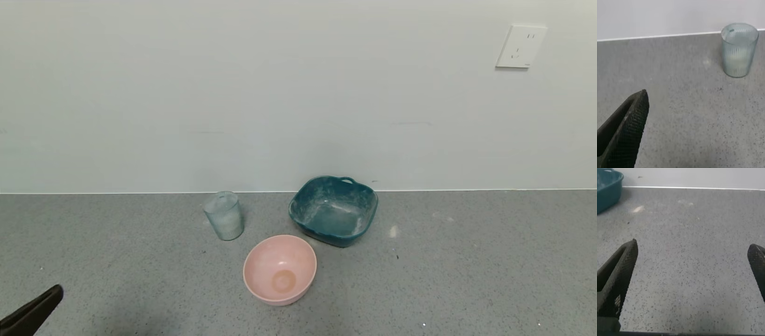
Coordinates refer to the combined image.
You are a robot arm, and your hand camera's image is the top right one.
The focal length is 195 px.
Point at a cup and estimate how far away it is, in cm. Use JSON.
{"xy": [739, 49], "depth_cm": 41.8}
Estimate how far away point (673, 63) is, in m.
0.550
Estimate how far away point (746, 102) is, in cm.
45.2
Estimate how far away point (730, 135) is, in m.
0.406
